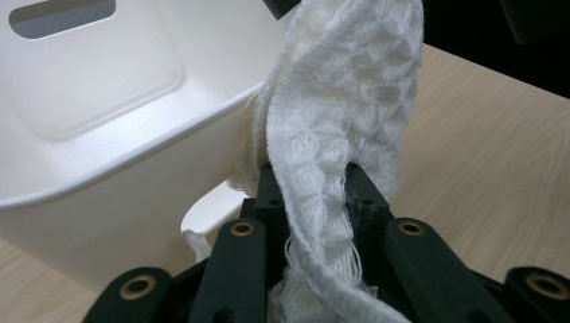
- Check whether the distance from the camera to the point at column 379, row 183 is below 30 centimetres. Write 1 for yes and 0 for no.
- 1
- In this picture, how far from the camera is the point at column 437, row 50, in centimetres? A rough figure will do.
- 41 centimetres
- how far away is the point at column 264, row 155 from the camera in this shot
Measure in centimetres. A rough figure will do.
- 10 centimetres
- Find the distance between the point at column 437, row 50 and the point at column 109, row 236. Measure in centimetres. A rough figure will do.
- 45 centimetres
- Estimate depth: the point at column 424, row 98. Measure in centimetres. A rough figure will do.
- 33 centimetres
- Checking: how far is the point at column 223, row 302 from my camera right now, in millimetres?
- 51 millimetres
